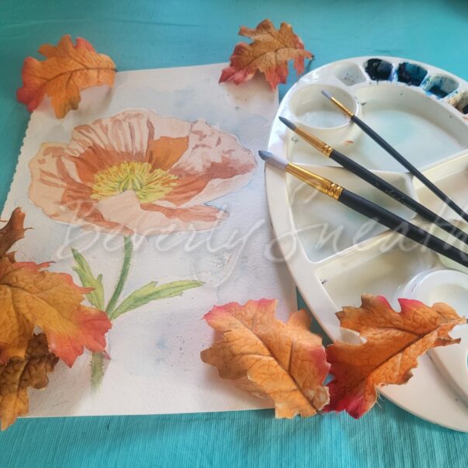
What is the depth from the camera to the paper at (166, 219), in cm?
36.3
